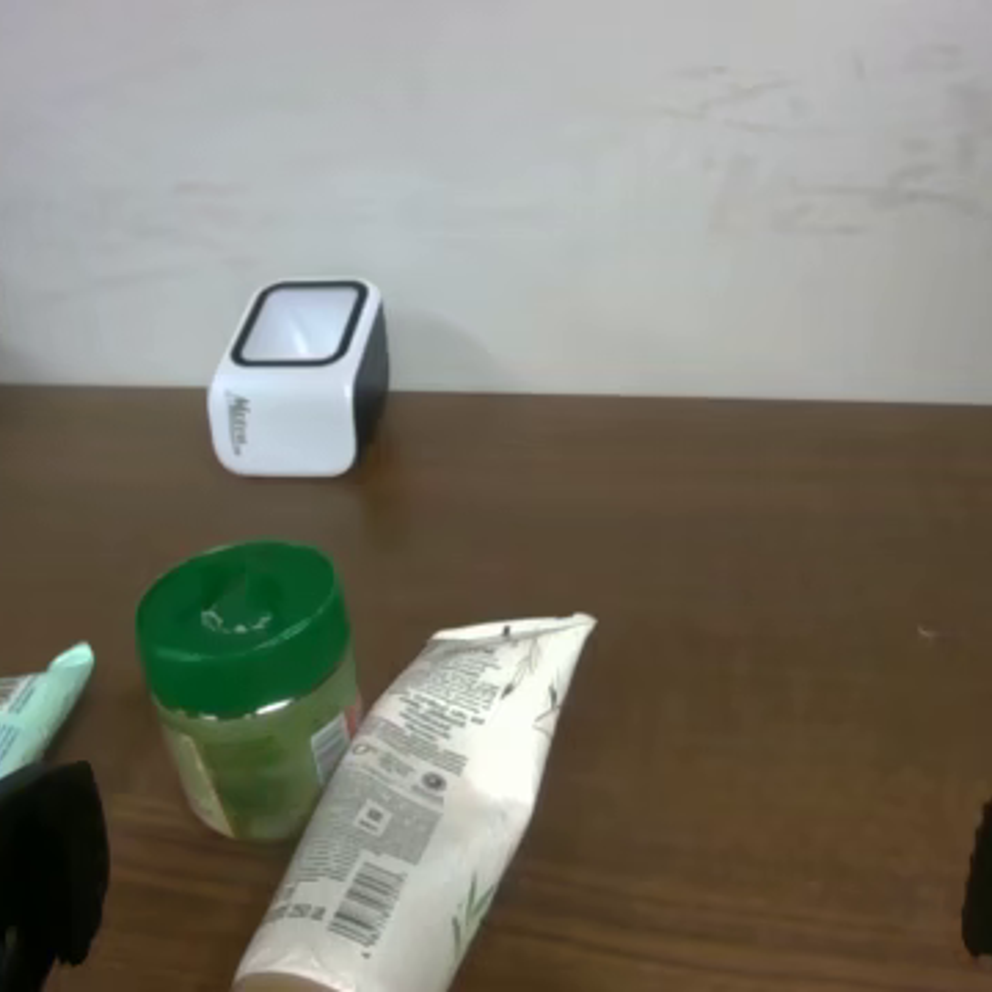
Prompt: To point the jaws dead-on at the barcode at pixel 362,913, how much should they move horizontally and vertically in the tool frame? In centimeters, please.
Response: Move 4.2 centimeters left and 12.3 centimeters down.

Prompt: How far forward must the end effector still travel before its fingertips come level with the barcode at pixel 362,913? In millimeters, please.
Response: Something like 92 millimeters.

